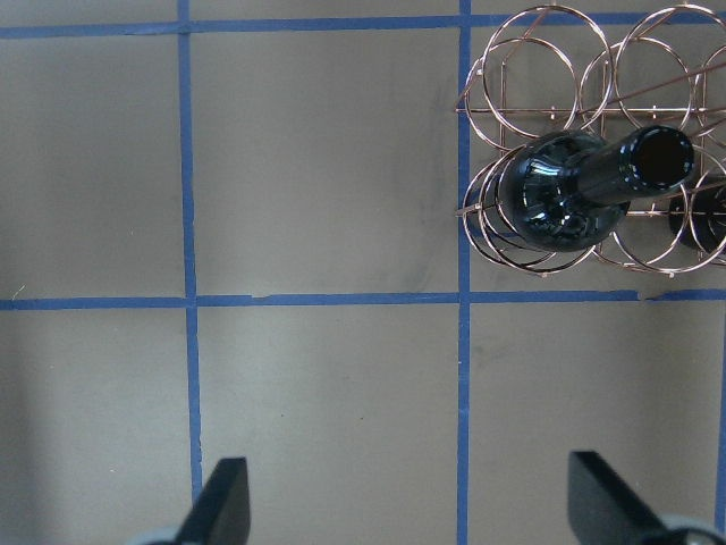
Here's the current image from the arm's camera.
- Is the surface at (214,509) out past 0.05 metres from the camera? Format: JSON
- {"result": true}
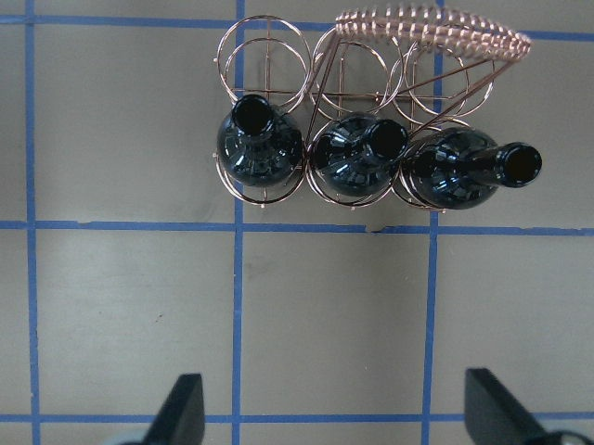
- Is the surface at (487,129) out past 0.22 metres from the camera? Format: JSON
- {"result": true}
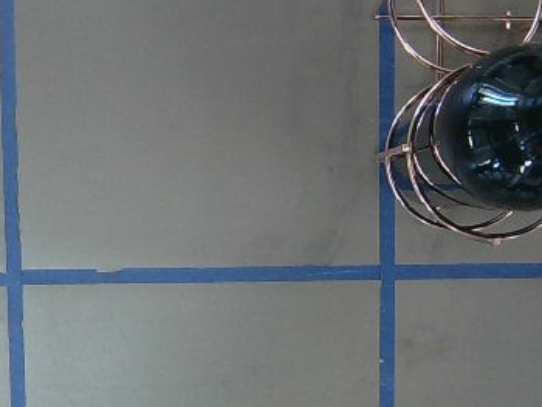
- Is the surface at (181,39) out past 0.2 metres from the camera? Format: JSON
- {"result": true}
